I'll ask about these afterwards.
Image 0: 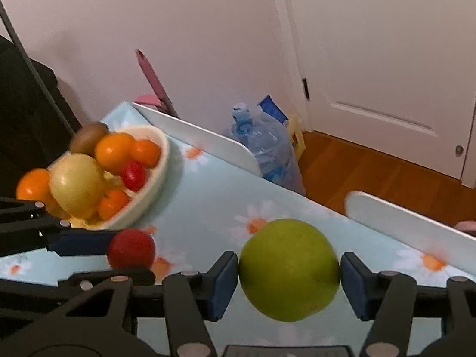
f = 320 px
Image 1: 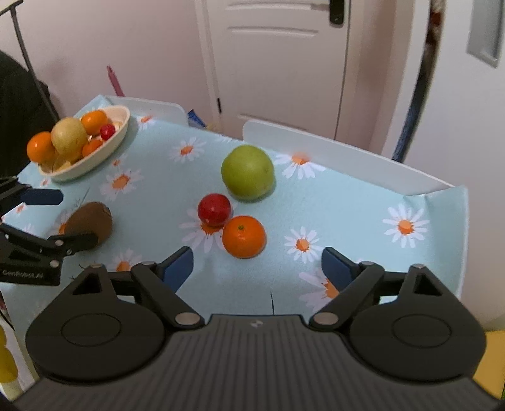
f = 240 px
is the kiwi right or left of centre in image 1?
left
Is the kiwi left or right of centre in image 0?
left
